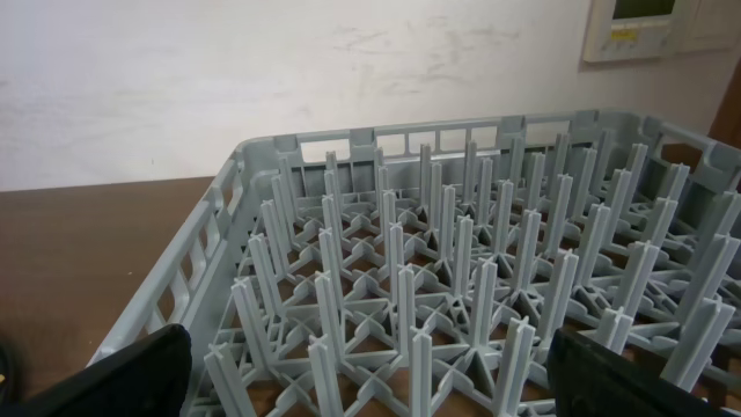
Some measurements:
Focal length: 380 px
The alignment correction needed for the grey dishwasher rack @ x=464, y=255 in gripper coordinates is 3 inches to the right and 4 inches down.
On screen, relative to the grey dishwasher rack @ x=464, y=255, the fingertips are lower.
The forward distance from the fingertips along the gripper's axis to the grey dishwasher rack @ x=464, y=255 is 8 inches.
